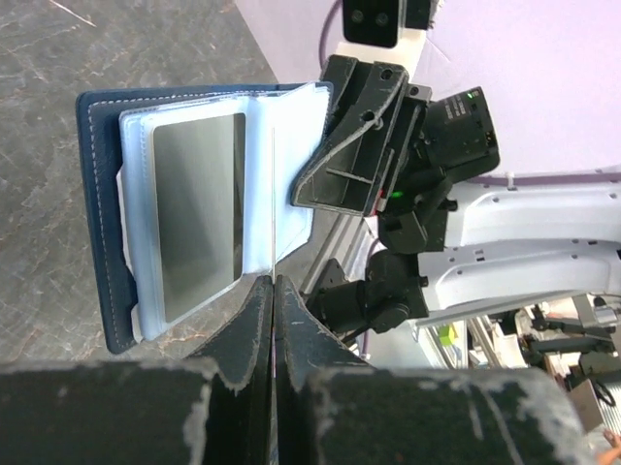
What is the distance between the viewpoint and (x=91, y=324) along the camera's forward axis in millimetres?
291

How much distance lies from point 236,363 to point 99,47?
0.413 m

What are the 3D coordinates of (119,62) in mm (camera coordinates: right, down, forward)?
(-190, -169, 402)

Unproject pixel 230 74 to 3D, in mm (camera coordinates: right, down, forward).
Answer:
(-114, -224, 584)

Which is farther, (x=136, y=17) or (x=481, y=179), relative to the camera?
(x=136, y=17)

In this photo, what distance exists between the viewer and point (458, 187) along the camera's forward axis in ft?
1.325

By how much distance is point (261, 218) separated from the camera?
20.9cm

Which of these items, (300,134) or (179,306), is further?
(300,134)

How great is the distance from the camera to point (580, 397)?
3063 millimetres

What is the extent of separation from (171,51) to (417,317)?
0.423m

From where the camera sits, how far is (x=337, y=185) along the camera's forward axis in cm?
27.1

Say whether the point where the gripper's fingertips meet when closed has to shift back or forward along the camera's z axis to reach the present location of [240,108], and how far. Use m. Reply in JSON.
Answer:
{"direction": "forward", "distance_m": 0.030}

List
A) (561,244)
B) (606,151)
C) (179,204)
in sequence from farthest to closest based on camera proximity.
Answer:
1. (606,151)
2. (561,244)
3. (179,204)

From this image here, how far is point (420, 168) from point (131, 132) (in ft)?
0.949

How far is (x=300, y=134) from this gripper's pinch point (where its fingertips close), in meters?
0.098

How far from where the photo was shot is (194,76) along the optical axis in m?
0.506

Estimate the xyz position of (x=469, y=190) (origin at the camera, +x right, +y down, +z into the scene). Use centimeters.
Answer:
(14.6, -3.9, 40.0)

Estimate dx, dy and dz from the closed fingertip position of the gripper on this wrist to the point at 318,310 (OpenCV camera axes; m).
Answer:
(0.023, 0.083, 0.400)

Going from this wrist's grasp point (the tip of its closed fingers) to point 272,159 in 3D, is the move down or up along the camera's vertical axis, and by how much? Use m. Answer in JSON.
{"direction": "up", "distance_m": 0.054}

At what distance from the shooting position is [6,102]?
0.288 metres

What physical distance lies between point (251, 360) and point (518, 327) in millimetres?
1517

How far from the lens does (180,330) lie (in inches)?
14.15

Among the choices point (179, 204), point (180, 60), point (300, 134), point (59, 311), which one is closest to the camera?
point (179, 204)

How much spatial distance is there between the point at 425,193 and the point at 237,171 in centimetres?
23.9

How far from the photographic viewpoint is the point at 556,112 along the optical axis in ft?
2.158

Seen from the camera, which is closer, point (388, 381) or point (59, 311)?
point (388, 381)
